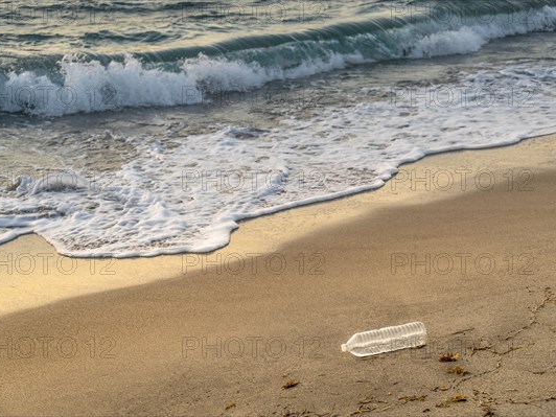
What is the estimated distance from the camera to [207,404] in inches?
170

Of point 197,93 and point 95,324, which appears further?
point 197,93

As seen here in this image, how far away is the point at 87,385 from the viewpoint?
455 cm

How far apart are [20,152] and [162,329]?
472 centimetres

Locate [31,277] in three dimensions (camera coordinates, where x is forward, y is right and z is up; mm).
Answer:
(5997, -1723, -483)

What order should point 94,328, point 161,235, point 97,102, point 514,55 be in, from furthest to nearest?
point 514,55 → point 97,102 → point 161,235 → point 94,328

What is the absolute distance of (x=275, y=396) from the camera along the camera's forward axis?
4.34 m

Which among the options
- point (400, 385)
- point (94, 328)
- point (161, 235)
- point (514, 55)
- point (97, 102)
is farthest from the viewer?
point (514, 55)

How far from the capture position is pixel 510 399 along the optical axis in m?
4.14

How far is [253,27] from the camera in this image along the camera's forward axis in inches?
574

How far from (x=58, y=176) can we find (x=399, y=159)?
10.9 ft

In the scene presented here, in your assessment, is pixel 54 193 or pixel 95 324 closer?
pixel 95 324

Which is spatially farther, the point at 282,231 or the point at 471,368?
the point at 282,231

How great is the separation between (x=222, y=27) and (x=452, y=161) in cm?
712

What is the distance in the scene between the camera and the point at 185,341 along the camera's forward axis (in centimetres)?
499

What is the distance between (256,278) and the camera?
5.87 m

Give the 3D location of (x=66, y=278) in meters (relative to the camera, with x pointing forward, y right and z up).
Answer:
(5.96, -1.47, -0.49)

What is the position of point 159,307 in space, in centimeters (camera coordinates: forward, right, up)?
(544, -75, -63)

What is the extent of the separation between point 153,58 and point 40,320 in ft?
26.4

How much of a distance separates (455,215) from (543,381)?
285cm

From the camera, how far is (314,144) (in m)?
9.15

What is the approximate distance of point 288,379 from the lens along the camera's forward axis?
450cm

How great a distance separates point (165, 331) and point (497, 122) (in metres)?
5.90
